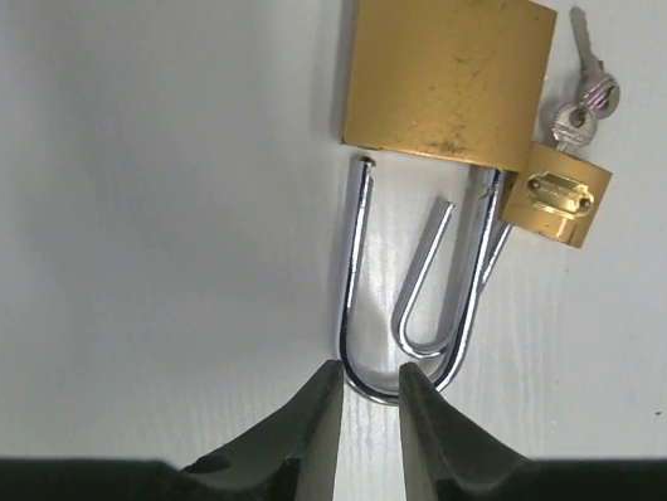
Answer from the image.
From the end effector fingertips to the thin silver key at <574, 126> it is 10.2 cm.
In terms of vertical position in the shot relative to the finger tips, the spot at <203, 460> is further down.
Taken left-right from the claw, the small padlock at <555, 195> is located 5.9 cm right.
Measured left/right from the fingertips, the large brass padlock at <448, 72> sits 2.2 cm right.
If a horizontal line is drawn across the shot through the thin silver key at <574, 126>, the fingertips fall below it.
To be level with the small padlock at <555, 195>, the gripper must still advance 4.4 cm.
